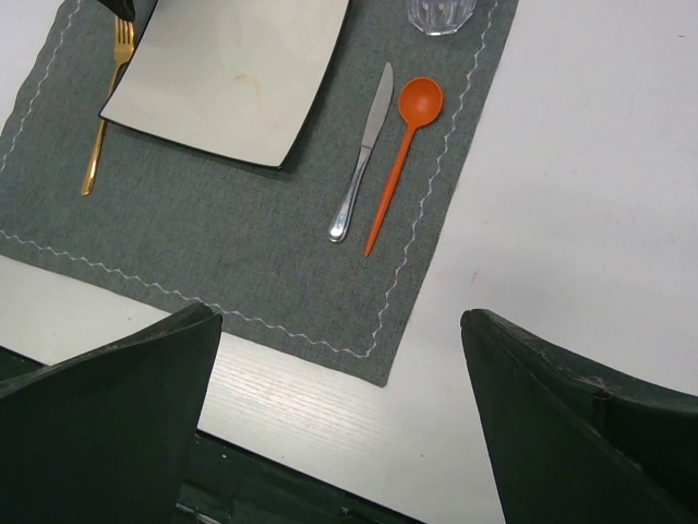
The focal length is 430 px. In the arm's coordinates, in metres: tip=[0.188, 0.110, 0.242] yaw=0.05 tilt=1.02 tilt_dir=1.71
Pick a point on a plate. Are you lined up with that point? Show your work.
Plate: pixel (224, 75)
Going straight down, the gripper lands at: (382, 318)
Offset right in the picture ≈ -0.161 m
Offset up in the picture ≈ 0.245 m
Picture right, in the arm's axes = (cos(yaw), sin(yaw)) = (cos(0.05), sin(0.05)) = (0.999, 0.050)
Picture up, in the arm's axes = (-sin(yaw), cos(yaw)) = (-0.050, 0.999)
Move = offset right * picture right + offset up * picture up = -0.161 * (0.999, 0.050) + 0.245 * (-0.050, 0.999) = (-0.173, 0.237) m
New position = tip + move = (0.188, 0.110) + (-0.173, 0.237) = (0.015, 0.347) m
Length of the move = sqrt((-0.173)^2 + 0.237^2) = 0.293 m
Lined up (within 0.02 m)? 0.293 >= 0.02, so no
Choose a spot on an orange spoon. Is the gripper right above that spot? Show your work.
Orange spoon: pixel (420, 103)
Going straight down, the gripper lands at: (382, 318)
Offset right in the picture ≈ 0.037 m
Offset up in the picture ≈ 0.199 m
Picture right, in the arm's axes = (cos(yaw), sin(yaw)) = (cos(0.05), sin(0.05)) = (0.999, 0.050)
Picture up, in the arm's axes = (-sin(yaw), cos(yaw)) = (-0.050, 0.999)
Move = offset right * picture right + offset up * picture up = 0.037 * (0.999, 0.050) + 0.199 * (-0.050, 0.999) = (0.027, 0.201) m
New position = tip + move = (0.188, 0.110) + (0.027, 0.201) = (0.215, 0.311) m
Length of the move = sqrt(0.027^2 + 0.201^2) = 0.203 m
Lined up (within 0.02 m)? 0.203 >= 0.02, so no
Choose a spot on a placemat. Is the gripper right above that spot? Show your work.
Placemat: pixel (178, 226)
Going straight down, the gripper lands at: (382, 318)
Offset right in the picture ≈ -0.203 m
Offset up in the picture ≈ 0.089 m
Picture right, in the arm's axes = (cos(yaw), sin(yaw)) = (cos(0.05), sin(0.05)) = (0.999, 0.050)
Picture up, in the arm's axes = (-sin(yaw), cos(yaw)) = (-0.050, 0.999)
Move = offset right * picture right + offset up * picture up = -0.203 * (0.999, 0.050) + 0.089 * (-0.050, 0.999) = (-0.207, 0.079) m
New position = tip + move = (0.188, 0.110) + (-0.207, 0.079) = (-0.019, 0.189) m
Length of the move = sqrt((-0.207)^2 + 0.079^2) = 0.222 m
Lined up (within 0.02 m)? 0.222 >= 0.02, so no
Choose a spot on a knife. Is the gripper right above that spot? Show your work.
Knife: pixel (384, 95)
Going straight down, the gripper lands at: (382, 318)
Offset right in the picture ≈ 0.003 m
Offset up in the picture ≈ 0.214 m
Picture right, in the arm's axes = (cos(yaw), sin(yaw)) = (cos(0.05), sin(0.05)) = (0.999, 0.050)
Picture up, in the arm's axes = (-sin(yaw), cos(yaw)) = (-0.050, 0.999)
Move = offset right * picture right + offset up * picture up = 0.003 * (0.999, 0.050) + 0.214 * (-0.050, 0.999) = (-0.008, 0.214) m
New position = tip + move = (0.188, 0.110) + (-0.008, 0.214) = (0.180, 0.324) m
Length of the move = sqrt((-0.008)^2 + 0.214^2) = 0.214 m
Lined up (within 0.02 m)? 0.214 >= 0.02, so no
